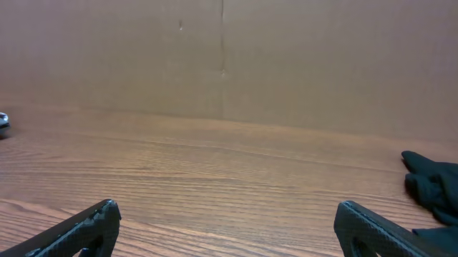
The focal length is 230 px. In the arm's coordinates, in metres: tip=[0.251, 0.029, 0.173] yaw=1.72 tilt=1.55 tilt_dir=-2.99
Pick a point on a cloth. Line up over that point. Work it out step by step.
Cloth: at (431, 178)
Going straight down, the gripper lands: below the image
Error right in the image ≈ 0.321 m
Error up in the image ≈ 0.220 m
Image right, in the arm's axes = (cos(yaw), sin(yaw)) = (cos(1.72), sin(1.72)) = (-0.149, 0.989)
Image up, in the arm's axes = (-sin(yaw), cos(yaw)) = (-0.989, -0.149)
Move = error right * image right + error up * image up = 0.321 * (-0.149, 0.989) + 0.220 * (-0.989, -0.149) = (-0.265, 0.285) m
Goal = tip + move = (0.251, 0.029) + (-0.265, 0.285) = (-0.014, 0.314) m
Distance to move = sqrt((-0.265)^2 + 0.285^2) = 0.389 m
Lined up to begin with (within 0.02 m)? 0.389 >= 0.02, so no
